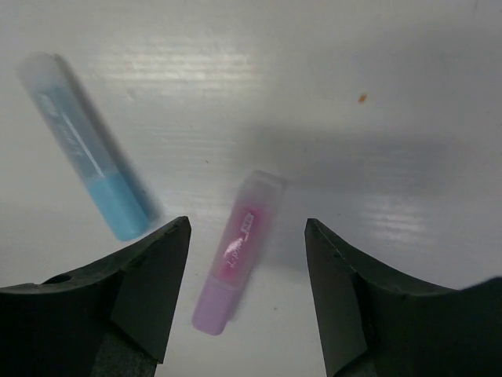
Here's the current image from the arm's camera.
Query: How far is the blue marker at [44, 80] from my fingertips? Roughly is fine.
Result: 15 cm
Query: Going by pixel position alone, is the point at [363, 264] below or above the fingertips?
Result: below
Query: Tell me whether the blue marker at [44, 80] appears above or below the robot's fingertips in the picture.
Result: above
